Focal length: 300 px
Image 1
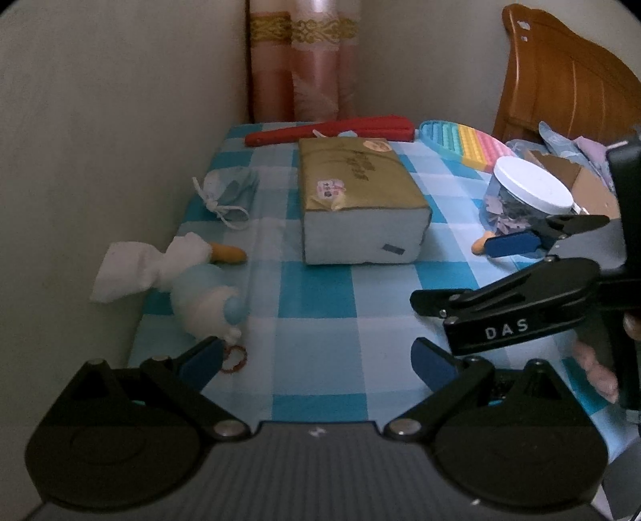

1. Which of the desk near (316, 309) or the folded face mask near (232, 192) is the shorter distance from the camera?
The desk
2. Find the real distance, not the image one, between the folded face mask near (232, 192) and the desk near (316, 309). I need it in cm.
13.7 cm
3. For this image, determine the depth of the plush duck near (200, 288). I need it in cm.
16.3 cm
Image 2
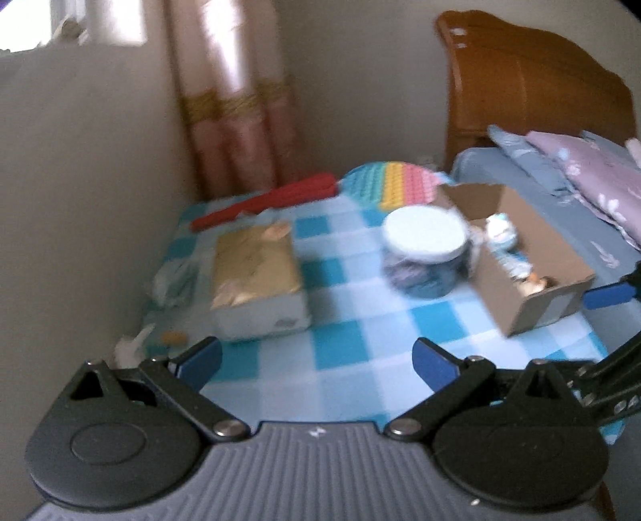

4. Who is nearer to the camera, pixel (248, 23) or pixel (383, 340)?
Pixel (383, 340)
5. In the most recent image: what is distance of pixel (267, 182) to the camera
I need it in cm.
62.4 cm
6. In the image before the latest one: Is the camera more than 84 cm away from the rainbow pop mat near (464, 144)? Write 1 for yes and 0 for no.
0
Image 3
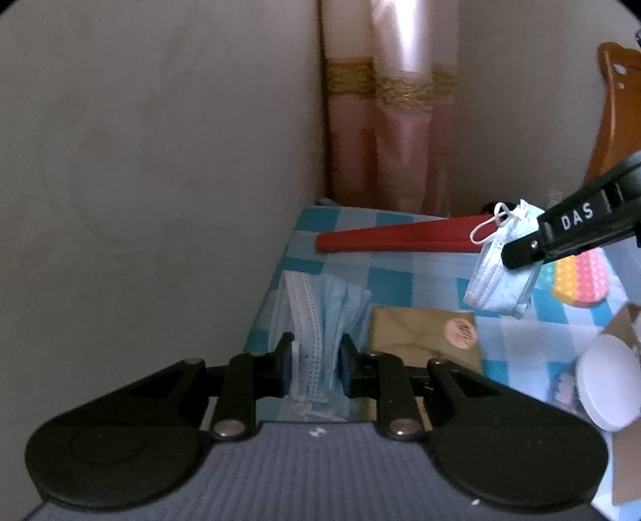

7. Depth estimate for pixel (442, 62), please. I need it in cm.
38.8 cm
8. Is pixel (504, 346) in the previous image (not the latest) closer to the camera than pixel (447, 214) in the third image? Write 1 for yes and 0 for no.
1
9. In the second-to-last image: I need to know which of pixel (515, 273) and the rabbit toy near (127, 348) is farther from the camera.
Pixel (515, 273)
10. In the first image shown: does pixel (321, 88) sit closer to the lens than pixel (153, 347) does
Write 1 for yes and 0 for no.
0
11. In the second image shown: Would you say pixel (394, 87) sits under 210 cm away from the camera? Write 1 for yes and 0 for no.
1
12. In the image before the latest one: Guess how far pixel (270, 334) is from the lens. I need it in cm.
30.2 cm
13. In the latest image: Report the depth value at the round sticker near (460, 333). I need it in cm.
21.2 cm
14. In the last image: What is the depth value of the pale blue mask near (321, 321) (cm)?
13.8 cm
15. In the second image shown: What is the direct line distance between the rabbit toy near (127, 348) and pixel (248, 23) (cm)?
57.1 cm
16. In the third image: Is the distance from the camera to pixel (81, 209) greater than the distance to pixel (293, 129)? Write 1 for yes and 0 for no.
0
